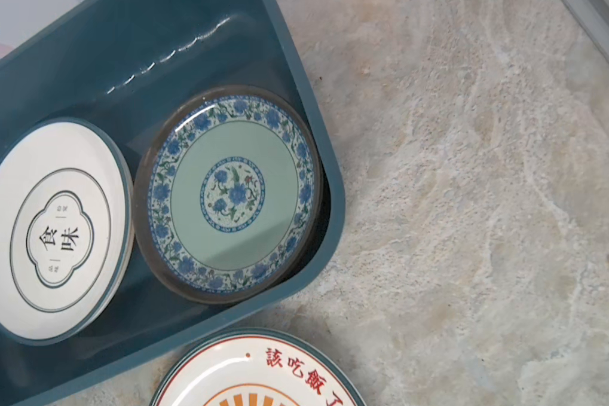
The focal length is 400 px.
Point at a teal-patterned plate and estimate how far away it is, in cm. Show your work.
Position in the image: (227, 181)
Endpoints: (187, 297), (265, 91)
Span in the image = sqrt((265 - 187)**2 + (297 - 91)**2) = 220 px
Physical span ~ 15.0 cm
Depth = focal length * physical span / span in the image = 400 * 15.0 / 220 = 27.3 cm
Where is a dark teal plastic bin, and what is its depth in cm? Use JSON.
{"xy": [183, 29], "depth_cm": 33.6}
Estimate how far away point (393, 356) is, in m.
0.270
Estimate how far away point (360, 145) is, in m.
0.298
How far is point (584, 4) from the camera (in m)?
0.268
